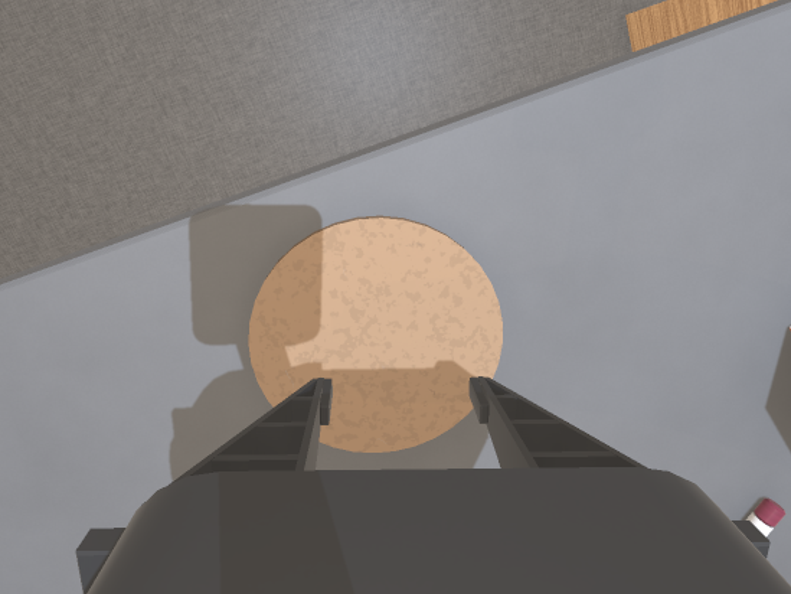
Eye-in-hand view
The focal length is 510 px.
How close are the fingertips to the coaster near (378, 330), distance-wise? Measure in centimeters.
3.1 cm
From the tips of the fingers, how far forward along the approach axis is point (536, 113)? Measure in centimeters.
3.5 cm
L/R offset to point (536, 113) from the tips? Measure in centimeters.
4.6 cm right
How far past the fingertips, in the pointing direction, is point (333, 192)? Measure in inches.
1.3 in
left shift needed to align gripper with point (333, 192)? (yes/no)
yes
